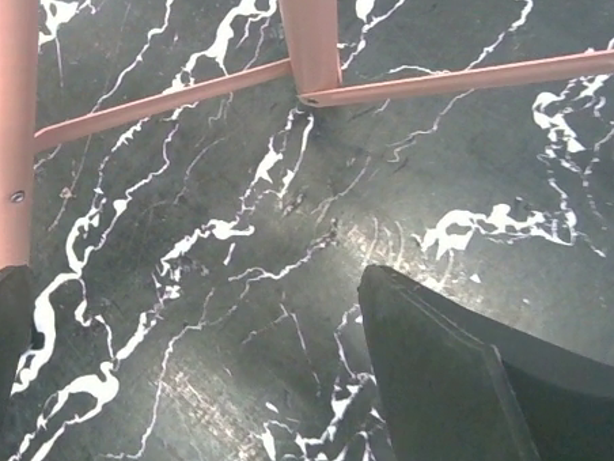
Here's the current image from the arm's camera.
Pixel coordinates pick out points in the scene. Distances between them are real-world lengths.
How far apart, point to point, are the spot at (250, 129) and the spot at (435, 63)? Use a full sentence.
Between the spot at (250, 129) and the spot at (435, 63), the distance is 0.096 m.
Estimate depth: the spot at (243, 200). Use a full sentence.
From the lens, the spot at (243, 200) is about 0.294 m away.
How far is the spot at (281, 316) from where the picture was taken? Tell me briefly.
The spot at (281, 316) is at a depth of 0.285 m.
From the spot at (576, 102), how far is the spot at (243, 200)? Use a full sentence.
As the crow flies, the spot at (576, 102) to the spot at (243, 200) is 0.160 m.
Check: the spot at (60, 249) nearer than 0.6 m to camera? (yes/no)
Yes
From this vantage point, how far off is the spot at (435, 63)? Use a full sentence.
The distance from the camera to the spot at (435, 63) is 0.299 m.
